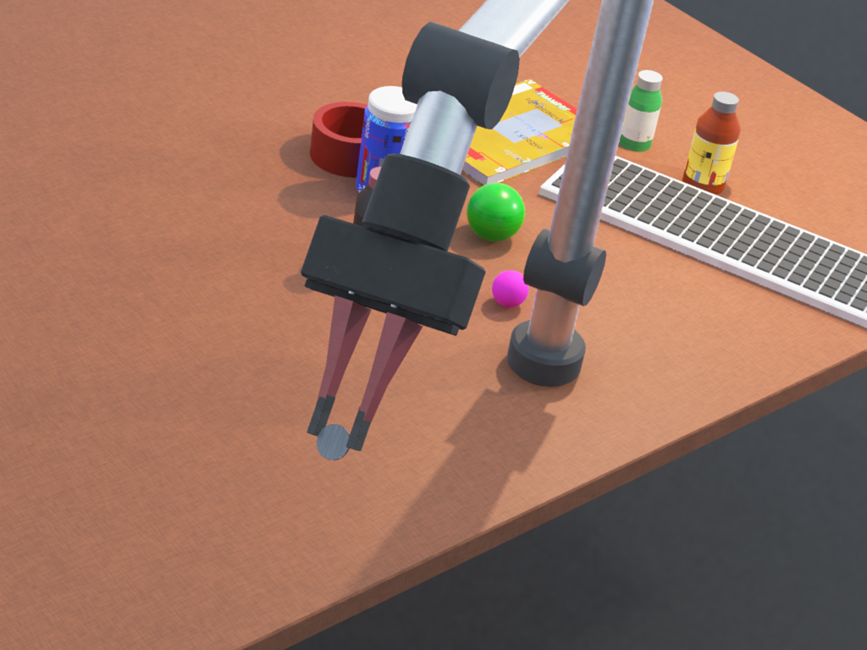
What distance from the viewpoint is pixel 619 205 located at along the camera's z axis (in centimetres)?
197.2

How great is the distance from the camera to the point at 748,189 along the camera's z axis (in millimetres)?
2076

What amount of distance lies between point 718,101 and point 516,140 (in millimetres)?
253

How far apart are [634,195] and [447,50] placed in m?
0.873

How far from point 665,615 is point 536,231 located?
2.653ft

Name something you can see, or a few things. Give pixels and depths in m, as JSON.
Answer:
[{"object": "keyboard", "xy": [734, 239], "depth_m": 1.947}, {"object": "bottle", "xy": [642, 112], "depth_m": 2.081}]

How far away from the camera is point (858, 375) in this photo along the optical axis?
3.041 m

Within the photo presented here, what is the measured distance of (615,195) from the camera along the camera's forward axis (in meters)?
1.989

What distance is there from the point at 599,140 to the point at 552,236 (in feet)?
0.391

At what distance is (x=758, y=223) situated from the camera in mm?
1980

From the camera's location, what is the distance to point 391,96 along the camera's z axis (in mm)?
1887

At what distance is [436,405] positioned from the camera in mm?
1653

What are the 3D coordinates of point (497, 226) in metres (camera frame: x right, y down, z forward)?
(0.072, -0.111, 1.864)

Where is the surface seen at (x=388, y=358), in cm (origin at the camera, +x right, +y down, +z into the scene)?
(-3.1, 2.3, 114.8)

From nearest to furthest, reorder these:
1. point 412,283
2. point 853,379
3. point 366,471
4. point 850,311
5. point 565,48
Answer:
1. point 412,283
2. point 366,471
3. point 850,311
4. point 565,48
5. point 853,379

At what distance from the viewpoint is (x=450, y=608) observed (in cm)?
243.9

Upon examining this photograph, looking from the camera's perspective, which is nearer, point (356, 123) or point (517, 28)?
point (517, 28)

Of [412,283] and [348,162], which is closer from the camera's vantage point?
[412,283]
